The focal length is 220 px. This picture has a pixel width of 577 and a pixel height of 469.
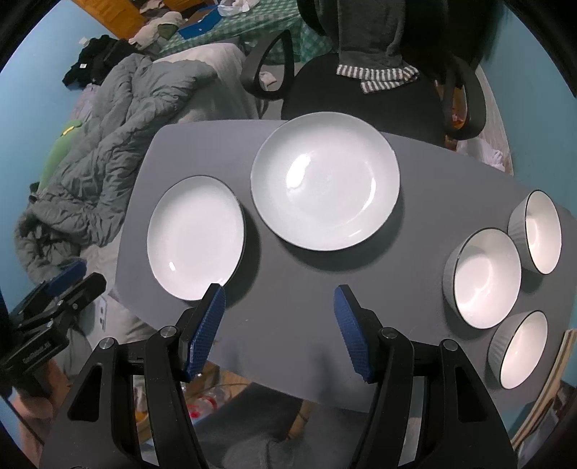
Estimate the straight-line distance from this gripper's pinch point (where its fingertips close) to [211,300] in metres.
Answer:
0.046

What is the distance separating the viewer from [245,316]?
0.285 metres

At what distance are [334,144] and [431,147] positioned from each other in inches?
5.80

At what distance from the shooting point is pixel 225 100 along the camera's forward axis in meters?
0.866

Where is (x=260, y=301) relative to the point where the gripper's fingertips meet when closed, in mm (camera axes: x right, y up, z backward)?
(-27, -52, -153)

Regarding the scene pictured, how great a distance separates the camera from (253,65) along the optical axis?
0.440m

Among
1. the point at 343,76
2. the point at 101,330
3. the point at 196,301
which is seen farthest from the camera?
the point at 101,330

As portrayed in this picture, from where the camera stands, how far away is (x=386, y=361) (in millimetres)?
63

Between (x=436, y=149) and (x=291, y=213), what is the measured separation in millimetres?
231

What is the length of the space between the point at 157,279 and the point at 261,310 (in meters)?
0.163

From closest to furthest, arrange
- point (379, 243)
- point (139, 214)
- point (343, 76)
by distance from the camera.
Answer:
point (379, 243) → point (139, 214) → point (343, 76)

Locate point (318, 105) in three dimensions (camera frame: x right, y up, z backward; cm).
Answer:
(11.1, 36.1, -54.5)

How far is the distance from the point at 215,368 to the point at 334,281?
99.6 centimetres

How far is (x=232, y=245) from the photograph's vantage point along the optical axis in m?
0.295

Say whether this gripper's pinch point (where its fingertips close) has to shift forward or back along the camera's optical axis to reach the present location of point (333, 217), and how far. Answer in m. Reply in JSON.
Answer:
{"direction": "forward", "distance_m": 0.130}

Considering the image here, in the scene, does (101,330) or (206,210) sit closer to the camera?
(206,210)

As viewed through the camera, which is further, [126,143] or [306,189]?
[126,143]

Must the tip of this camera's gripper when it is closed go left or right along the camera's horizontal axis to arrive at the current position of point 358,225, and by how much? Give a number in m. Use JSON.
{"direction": "right", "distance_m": 0.087}

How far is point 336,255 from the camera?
26.4 centimetres

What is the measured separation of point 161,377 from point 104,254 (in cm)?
103.6

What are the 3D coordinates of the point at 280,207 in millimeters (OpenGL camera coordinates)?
(1, 32, -270)

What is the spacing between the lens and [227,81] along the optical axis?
0.825 metres

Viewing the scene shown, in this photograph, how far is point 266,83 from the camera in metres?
1.154

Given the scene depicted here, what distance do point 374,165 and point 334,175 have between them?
52 mm

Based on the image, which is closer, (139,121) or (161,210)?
(161,210)

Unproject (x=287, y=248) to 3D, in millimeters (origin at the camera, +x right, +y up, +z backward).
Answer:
(10, -18, -282)

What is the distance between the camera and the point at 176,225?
1.070ft
